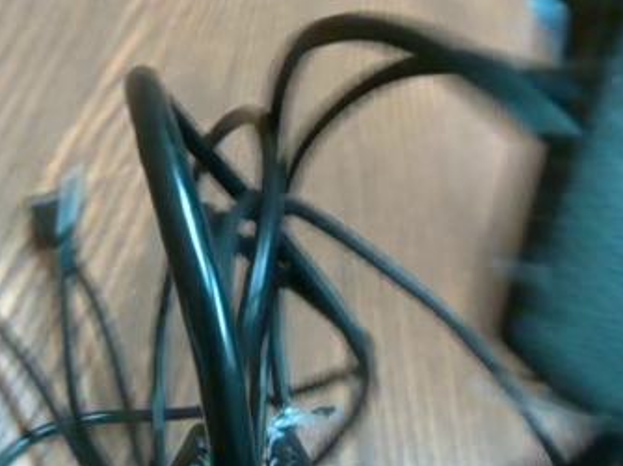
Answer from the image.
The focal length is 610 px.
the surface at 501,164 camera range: 20.3 in
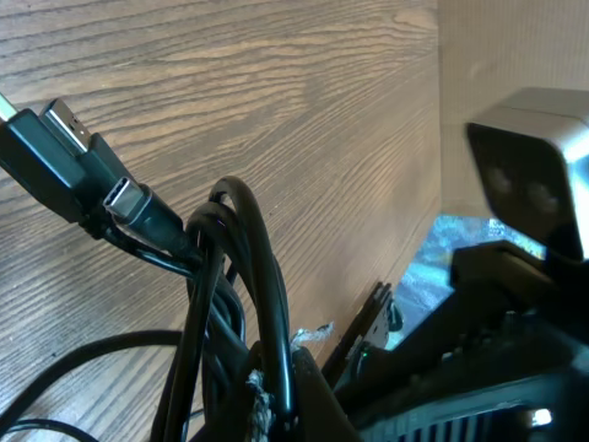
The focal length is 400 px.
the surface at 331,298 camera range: 19.2 in
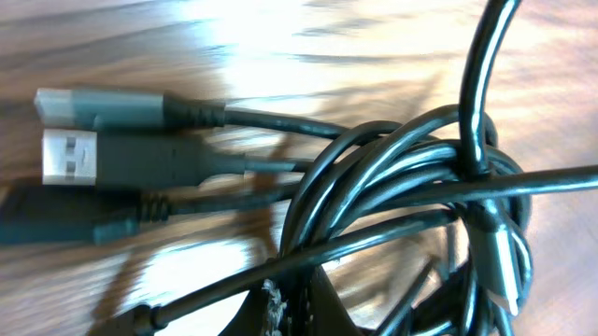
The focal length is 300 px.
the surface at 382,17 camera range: 4.1 in
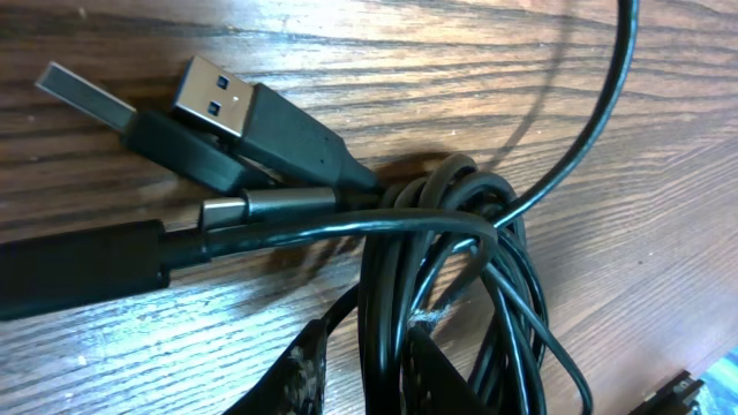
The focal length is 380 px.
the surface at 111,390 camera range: 3.7 in
